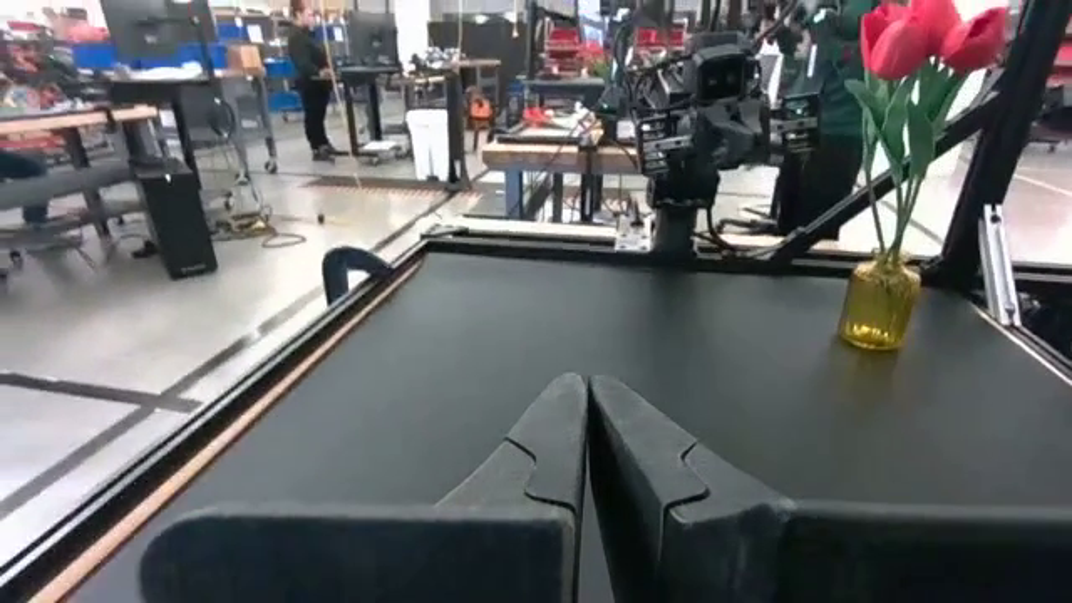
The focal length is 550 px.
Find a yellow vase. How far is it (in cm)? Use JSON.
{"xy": [883, 282], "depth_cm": 53.3}
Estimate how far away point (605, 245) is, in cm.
82.8
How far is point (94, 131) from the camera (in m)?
3.40
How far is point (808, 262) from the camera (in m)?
0.74
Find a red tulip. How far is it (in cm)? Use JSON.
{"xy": [974, 44], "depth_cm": 35.9}
